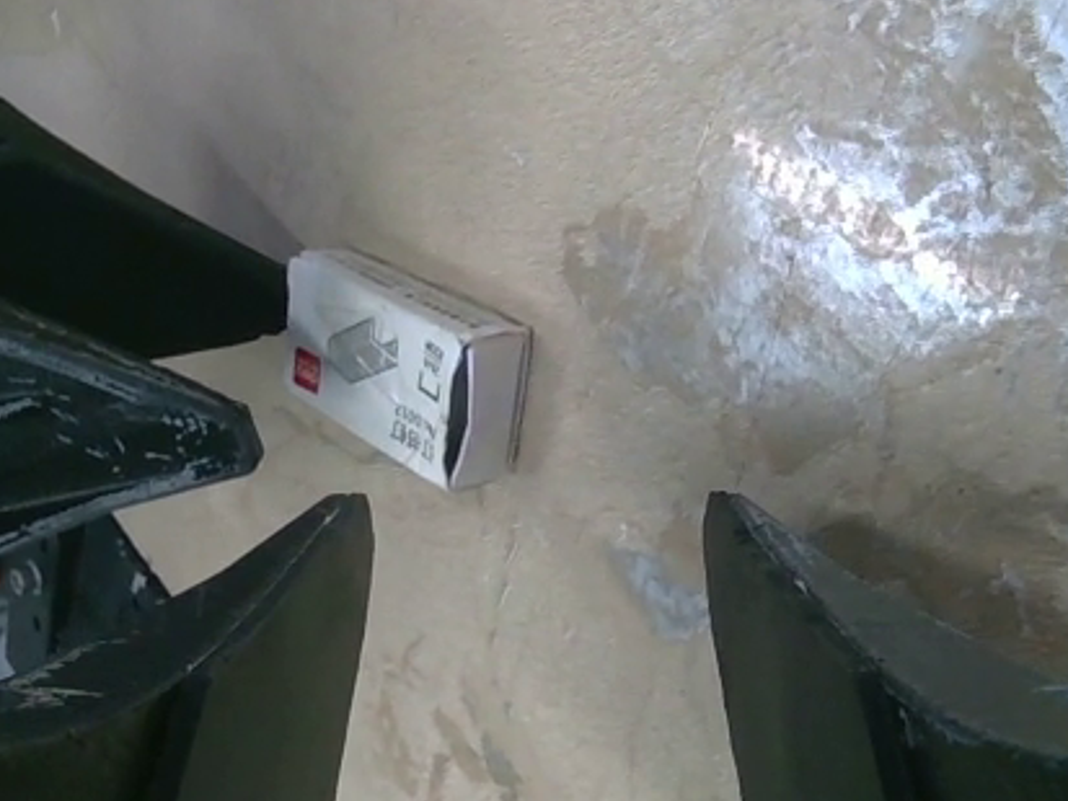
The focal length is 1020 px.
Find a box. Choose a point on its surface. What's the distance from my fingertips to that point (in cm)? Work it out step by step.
Where the fingertips would meet: at (533, 515), depth ≈ 14.9 cm
Box: at (415, 365), depth ≈ 18.8 cm
Forward = object depth - fingertip depth = 18.8 - 14.9 = 3.9 cm
Right of the fingertips ≈ -2.2 cm
Down from the fingertips ≈ -2.3 cm
Straight-line distance = √(forward² + right² + down²) = √(3.9² + (-2.2)² + (-2.3)²) = 5.0 cm
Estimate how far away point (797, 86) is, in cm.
14.3
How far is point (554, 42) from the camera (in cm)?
17.2
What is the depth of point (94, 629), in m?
0.359
